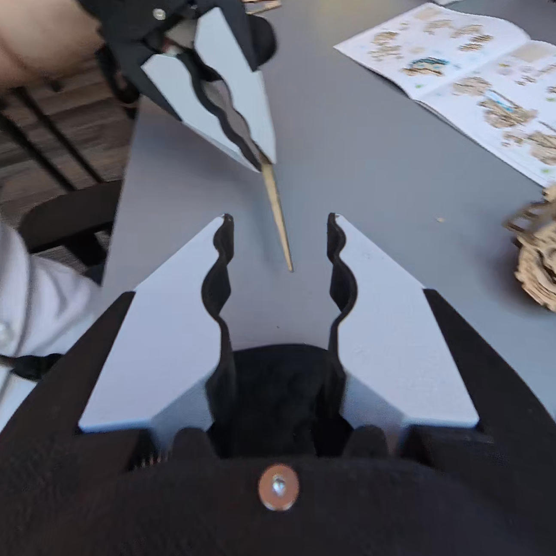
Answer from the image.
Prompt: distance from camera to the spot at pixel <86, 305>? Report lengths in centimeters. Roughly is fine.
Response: I'd estimate 34 cm.

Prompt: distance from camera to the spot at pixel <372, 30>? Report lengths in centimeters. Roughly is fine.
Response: I'd estimate 40 cm.

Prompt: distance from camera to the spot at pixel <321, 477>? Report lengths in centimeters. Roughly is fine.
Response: I'd estimate 5 cm.

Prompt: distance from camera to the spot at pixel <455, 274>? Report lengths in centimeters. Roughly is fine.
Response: I'd estimate 23 cm.

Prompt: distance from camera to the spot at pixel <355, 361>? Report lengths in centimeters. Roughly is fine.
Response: I'd estimate 8 cm.

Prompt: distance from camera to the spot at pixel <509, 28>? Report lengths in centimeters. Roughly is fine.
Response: I'd estimate 33 cm.

